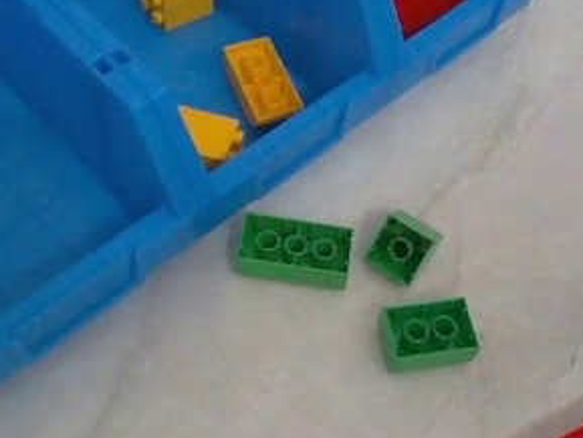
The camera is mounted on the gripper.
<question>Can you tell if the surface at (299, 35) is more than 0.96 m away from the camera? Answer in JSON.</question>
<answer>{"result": false}</answer>
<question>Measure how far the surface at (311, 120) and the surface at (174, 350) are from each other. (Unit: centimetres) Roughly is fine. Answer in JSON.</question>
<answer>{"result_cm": 15}</answer>
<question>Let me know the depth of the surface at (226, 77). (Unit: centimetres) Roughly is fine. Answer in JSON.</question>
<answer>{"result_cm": 54}</answer>
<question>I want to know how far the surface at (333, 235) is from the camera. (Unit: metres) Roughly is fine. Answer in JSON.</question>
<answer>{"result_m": 0.46}</answer>
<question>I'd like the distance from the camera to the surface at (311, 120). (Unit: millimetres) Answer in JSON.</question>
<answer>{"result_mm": 454}</answer>
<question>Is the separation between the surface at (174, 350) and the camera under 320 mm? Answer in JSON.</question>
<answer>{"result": false}</answer>
